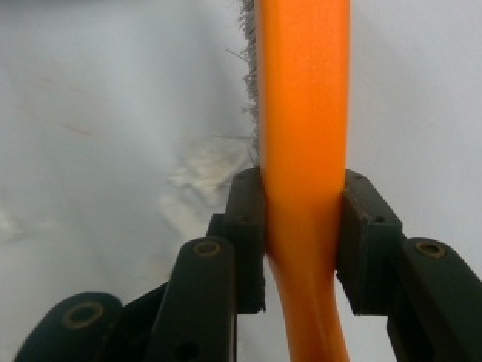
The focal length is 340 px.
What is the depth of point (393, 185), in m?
0.20
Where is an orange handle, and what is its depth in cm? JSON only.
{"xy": [302, 19], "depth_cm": 7.9}
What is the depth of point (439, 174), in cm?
20.4
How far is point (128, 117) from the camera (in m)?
0.20
